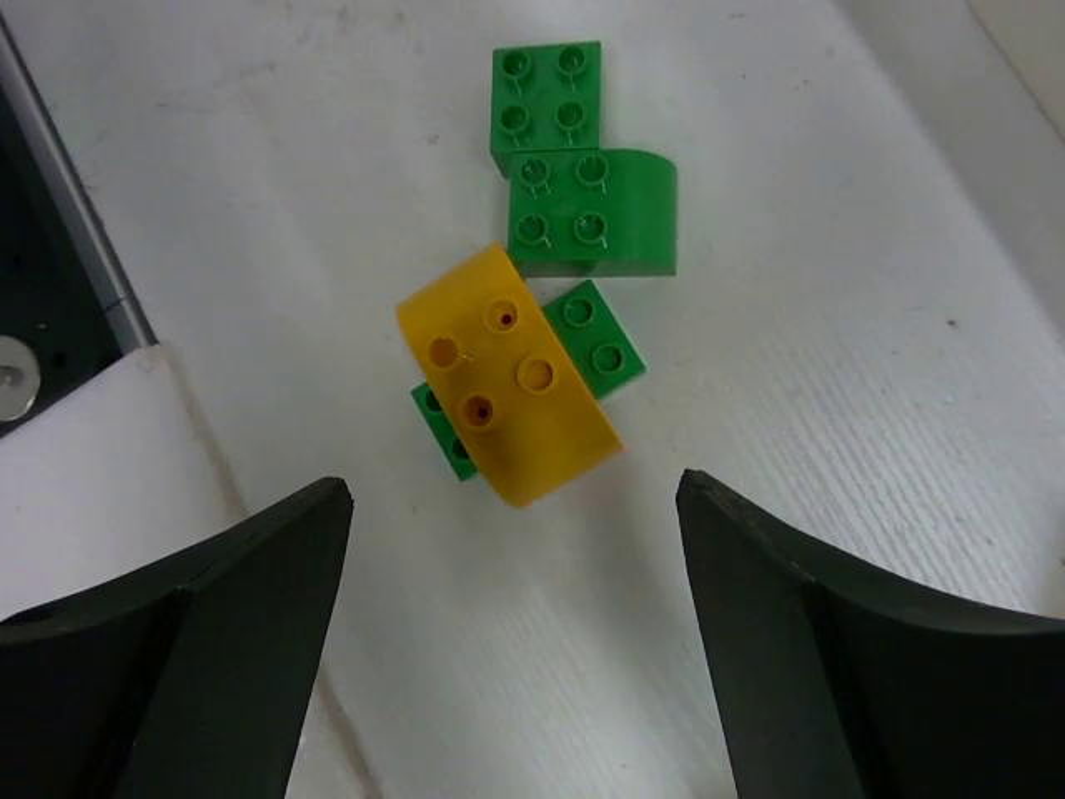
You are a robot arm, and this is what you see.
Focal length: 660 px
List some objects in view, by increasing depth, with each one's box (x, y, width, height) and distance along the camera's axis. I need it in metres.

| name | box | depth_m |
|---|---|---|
| yellow toy block | [396, 245, 226, 261] | 0.151 |
| green toy block | [508, 150, 169, 128] | 0.176 |
| green toy block | [489, 42, 113, 134] | 0.185 |
| green toy block | [542, 280, 104, 120] | 0.189 |

